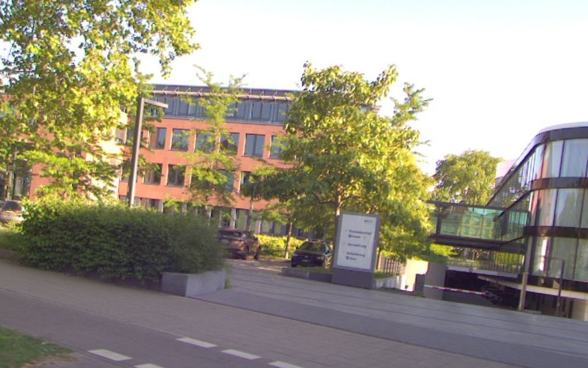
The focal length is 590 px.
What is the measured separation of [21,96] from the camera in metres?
16.1

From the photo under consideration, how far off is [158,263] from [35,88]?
286 inches

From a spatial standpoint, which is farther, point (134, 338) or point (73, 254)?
point (73, 254)

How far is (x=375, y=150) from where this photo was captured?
22.1 m

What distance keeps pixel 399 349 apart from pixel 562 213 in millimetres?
44901

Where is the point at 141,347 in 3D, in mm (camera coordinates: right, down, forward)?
(-1815, 1867, 6804)

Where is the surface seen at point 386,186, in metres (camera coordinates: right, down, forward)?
(3.12, 0.13, 20.68)

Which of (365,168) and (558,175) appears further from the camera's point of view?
(558,175)

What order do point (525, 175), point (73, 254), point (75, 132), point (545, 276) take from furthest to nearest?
point (525, 175), point (545, 276), point (75, 132), point (73, 254)

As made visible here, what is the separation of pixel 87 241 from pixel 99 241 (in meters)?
0.41

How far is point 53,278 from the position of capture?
498 inches

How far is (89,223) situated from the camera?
13.1 meters

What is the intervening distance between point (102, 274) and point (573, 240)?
1953 inches

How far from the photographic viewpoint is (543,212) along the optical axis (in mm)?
50922

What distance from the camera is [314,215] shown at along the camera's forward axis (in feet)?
86.8

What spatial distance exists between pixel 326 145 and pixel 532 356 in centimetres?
1324

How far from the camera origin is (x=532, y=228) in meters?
50.6

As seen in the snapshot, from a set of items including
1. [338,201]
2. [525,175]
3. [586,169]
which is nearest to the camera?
[338,201]

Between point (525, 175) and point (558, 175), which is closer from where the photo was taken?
point (558, 175)

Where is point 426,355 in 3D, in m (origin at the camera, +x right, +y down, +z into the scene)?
(1.90, 2.39, 8.53)

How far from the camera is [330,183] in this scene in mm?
21683

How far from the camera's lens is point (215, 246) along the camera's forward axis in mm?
13370

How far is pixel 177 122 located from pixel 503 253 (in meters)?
38.6
